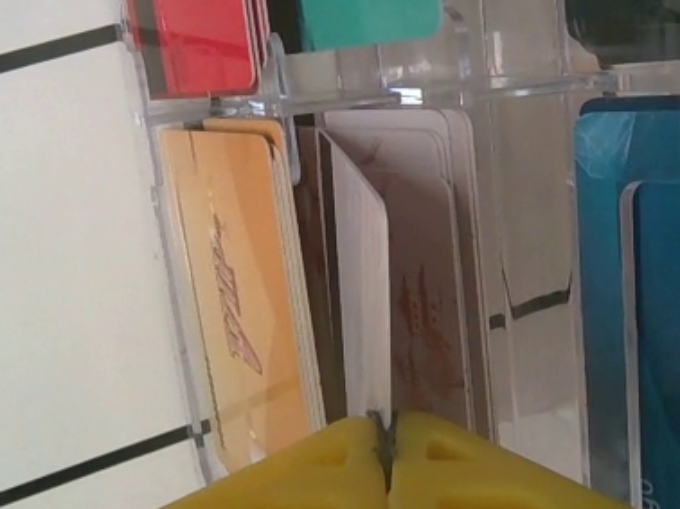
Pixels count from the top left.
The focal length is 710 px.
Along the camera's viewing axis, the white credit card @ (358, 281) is 115 mm out.
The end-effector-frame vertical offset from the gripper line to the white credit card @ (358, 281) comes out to 9 mm up.
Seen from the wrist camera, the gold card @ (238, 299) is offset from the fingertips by 29 mm left.
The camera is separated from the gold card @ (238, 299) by 145 mm.
